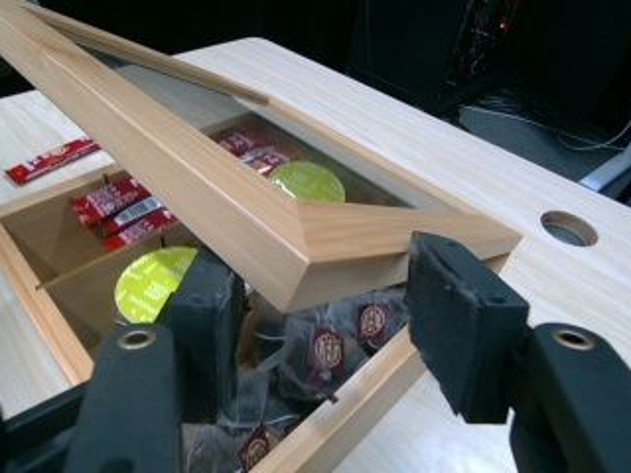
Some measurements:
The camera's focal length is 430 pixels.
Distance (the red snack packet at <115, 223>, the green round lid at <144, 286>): 0.076 meters
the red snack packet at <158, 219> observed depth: 0.266 meters
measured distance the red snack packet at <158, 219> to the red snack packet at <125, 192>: 0.035 meters
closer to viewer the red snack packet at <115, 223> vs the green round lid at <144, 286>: the green round lid
